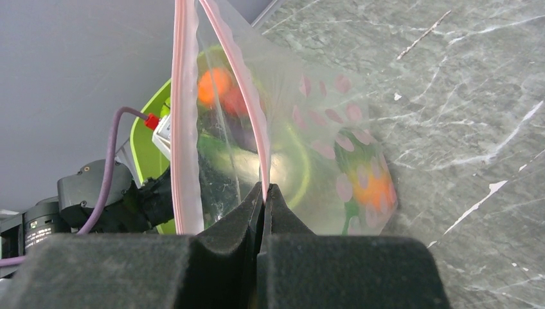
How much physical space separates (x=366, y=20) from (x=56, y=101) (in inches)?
23.31

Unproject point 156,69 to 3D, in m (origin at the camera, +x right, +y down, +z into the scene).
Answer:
(-0.260, -0.179, 0.596)

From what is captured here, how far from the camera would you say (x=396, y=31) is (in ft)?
1.504

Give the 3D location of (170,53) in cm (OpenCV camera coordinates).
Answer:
(-22.6, -21.1, 58.7)

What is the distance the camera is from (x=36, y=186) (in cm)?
61.9

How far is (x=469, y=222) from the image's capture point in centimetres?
35.2

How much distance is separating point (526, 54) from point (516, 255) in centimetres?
26.4

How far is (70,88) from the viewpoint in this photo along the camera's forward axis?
20.47 inches

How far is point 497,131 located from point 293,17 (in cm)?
40.6

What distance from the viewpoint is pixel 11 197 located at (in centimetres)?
60.3

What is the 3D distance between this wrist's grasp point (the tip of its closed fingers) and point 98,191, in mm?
212

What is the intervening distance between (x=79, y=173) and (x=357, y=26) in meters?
0.473

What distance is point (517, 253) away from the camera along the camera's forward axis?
32.5cm

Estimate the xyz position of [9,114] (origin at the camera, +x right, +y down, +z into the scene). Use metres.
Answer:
(-0.478, -0.068, 0.492)

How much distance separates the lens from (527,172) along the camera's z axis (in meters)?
0.340

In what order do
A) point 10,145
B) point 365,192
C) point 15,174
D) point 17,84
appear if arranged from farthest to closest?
point 15,174 → point 10,145 → point 17,84 → point 365,192

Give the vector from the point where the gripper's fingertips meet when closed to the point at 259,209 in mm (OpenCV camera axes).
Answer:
(-1, 2, -46)

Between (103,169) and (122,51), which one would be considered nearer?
(103,169)

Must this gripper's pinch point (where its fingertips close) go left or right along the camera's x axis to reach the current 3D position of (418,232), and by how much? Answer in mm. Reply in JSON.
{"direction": "right", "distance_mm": 196}

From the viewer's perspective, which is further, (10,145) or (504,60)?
(10,145)

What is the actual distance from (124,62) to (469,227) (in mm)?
641

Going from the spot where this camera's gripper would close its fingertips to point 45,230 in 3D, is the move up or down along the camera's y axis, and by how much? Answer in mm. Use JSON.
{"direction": "down", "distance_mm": 66}

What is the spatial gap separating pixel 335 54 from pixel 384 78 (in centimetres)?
10.2

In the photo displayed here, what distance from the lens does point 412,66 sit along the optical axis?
432mm

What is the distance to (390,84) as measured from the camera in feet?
1.445

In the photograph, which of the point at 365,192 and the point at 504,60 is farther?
the point at 504,60

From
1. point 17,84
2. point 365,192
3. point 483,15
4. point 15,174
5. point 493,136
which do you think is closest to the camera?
point 365,192
